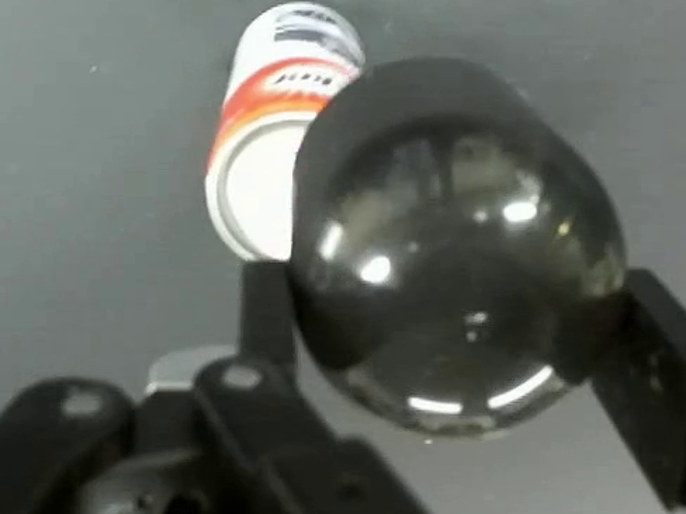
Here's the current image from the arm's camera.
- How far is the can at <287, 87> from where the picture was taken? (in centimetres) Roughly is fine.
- 31 cm
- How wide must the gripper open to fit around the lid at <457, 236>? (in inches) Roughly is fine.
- 2 in
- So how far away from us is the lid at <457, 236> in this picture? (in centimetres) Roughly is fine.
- 14 cm
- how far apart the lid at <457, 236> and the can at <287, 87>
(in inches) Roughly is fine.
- 7 in
